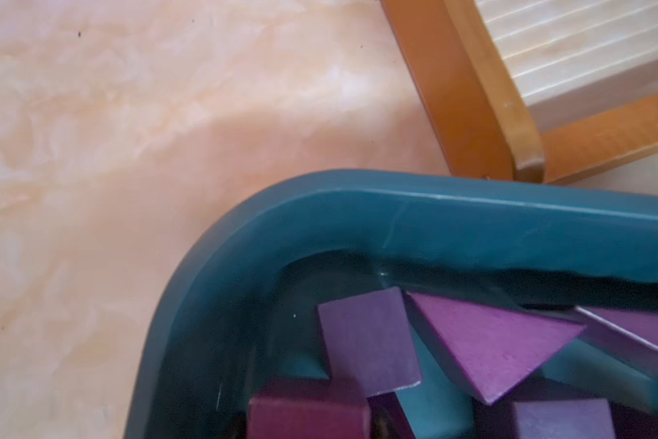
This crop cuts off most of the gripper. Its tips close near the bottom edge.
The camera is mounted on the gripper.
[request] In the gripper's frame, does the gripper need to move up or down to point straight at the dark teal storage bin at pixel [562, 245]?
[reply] It's up.
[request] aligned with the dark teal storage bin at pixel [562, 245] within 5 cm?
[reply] no
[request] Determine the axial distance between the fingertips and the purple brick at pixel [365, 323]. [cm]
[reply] That'd be 1.9 cm.
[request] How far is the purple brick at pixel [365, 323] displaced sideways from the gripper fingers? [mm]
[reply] My estimate is 20 mm right.
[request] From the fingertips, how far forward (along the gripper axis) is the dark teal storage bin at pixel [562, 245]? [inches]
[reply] About 0.6 in.
